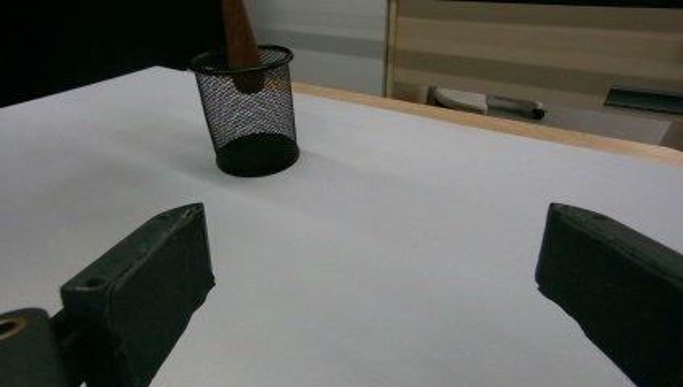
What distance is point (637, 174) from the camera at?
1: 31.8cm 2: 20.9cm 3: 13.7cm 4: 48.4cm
1
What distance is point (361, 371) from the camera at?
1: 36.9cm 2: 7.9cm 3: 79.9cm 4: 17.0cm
4
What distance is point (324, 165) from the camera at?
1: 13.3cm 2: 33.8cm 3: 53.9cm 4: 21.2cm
2
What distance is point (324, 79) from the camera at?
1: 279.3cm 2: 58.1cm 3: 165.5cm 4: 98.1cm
3
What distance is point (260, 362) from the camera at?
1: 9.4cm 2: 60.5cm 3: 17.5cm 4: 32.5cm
3
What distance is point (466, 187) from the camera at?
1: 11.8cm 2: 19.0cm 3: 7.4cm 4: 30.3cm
4
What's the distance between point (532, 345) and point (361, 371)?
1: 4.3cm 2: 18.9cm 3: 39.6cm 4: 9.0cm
4
